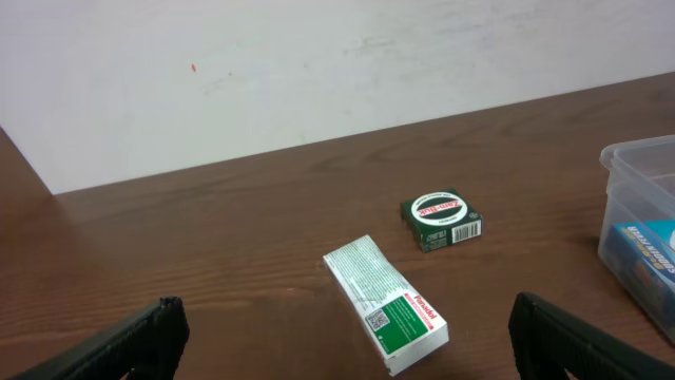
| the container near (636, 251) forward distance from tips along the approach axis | 13.1 centimeters |
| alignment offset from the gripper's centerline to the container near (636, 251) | 21.6 centimeters to the right; 7.6 centimeters down |
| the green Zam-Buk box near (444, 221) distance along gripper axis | 21.7 centimeters |
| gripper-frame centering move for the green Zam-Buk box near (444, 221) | 10.3 centimeters to the right; 10.2 centimeters down |
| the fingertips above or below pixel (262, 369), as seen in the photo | above |
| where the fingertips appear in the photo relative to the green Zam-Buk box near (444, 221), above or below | below |
